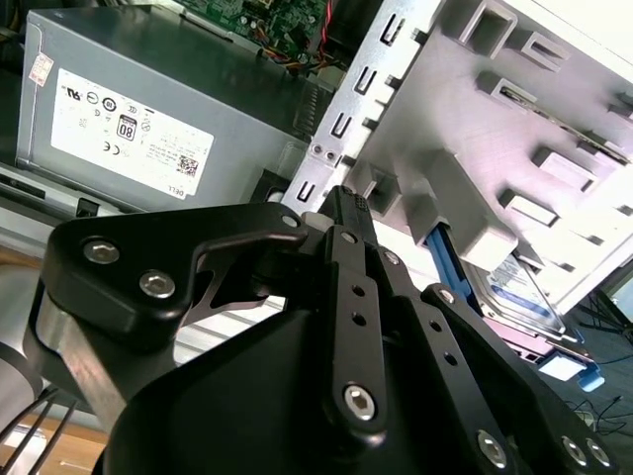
1. Camera-to-point (102,354) range? No need to be exact. Tell me briefly.
About 3 inches from the camera.
2. Please tell me whether point (179,378) or point (576,169) is farther from the camera. Answer in a sentence.
It's point (576,169).
3. Which one is deeper in the image, point (97,176) or point (544,336)? Tell me briefly.
Point (544,336), I'd say.
4. Point (174,99) is further than point (567,410) by how much? No need to be exact. Tell me briefly.
Close to 4 inches.
5. Kindly provide the distance between point (102,354) and point (174,99). No need to be exact. Answer in a sentence.
My estimate is 6 inches.
